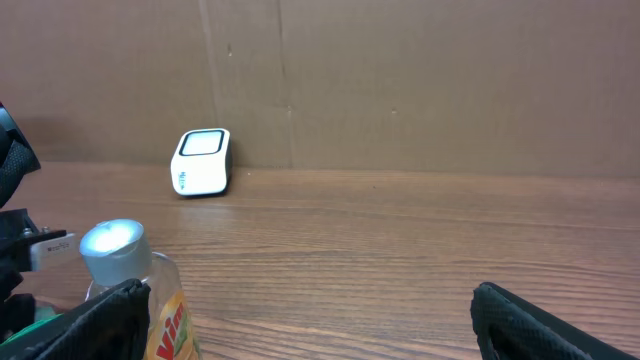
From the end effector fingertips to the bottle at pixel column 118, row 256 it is 12.5 centimeters.
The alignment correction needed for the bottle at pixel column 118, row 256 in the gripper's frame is 10.3 centimeters to the left and 3.4 centimeters down.
